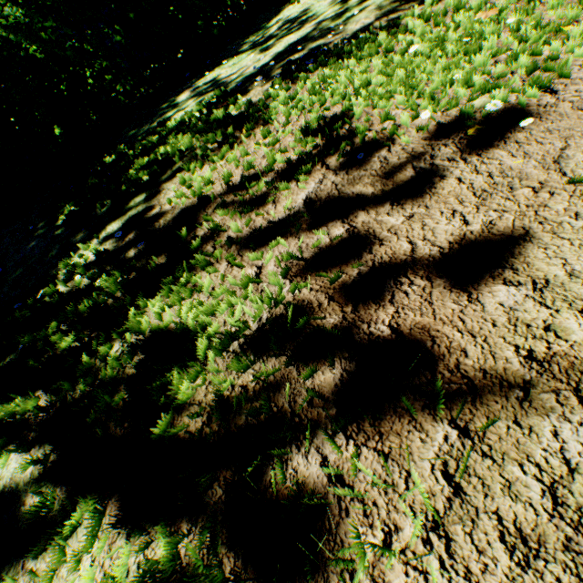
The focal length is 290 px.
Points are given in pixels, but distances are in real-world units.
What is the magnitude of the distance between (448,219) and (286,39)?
494 centimetres

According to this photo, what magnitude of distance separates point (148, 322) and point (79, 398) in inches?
22.9

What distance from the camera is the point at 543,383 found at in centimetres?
108

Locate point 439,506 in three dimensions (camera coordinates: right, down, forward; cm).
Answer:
(51, 74, 100)

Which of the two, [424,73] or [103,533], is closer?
[103,533]

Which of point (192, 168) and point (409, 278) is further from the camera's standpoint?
point (192, 168)

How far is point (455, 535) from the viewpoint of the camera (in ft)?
3.10

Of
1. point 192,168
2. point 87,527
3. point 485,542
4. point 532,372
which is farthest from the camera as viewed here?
point 192,168

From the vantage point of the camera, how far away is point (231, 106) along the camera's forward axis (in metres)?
3.74

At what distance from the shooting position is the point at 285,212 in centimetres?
225

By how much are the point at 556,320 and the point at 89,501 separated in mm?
2201

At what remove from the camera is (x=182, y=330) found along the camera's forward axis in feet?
5.91

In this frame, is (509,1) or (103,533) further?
(509,1)

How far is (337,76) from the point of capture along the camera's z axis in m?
2.92

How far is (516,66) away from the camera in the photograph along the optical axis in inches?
79.4

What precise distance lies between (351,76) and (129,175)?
282 centimetres

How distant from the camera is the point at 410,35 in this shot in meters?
2.99

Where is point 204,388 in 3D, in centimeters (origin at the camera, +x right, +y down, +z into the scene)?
(-47, 53, 158)

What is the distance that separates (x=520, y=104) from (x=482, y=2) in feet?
5.99

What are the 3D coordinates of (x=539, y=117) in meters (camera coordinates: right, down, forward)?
(1.48, -1.04, 1.74)

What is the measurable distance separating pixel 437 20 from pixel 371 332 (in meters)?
3.26

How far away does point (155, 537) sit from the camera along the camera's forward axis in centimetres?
122

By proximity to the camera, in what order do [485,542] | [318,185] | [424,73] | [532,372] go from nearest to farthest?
[485,542], [532,372], [318,185], [424,73]
